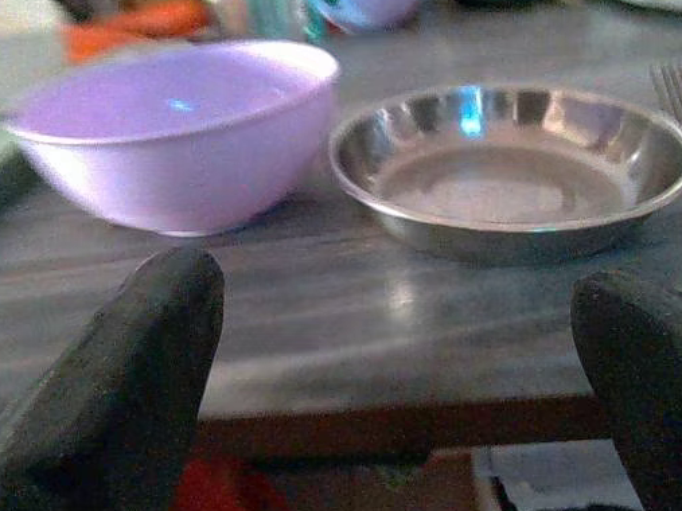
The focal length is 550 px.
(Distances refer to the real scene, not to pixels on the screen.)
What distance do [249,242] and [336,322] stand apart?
0.07 meters

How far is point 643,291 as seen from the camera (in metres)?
0.09

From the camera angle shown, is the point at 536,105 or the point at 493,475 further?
the point at 493,475

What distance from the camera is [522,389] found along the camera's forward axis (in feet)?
0.57

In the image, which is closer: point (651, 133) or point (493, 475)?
point (651, 133)

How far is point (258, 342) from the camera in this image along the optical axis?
0.674 feet

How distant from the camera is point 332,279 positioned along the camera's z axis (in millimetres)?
231

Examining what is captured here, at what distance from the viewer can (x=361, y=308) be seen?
214 mm

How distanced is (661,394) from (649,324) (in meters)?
0.01

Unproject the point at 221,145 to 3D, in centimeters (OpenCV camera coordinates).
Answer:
(-4.4, -4.0, 20.2)

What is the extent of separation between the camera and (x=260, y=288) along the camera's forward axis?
232 mm

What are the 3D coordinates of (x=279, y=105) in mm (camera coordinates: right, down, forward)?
(-23, -57, 208)

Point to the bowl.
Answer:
[174, 129]

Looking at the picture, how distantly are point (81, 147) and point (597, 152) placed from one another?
22.8 cm

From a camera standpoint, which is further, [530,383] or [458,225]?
[458,225]

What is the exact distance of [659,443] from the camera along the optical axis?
74mm

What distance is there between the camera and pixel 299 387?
0.19 m

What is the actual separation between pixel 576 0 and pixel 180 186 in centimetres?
62.9
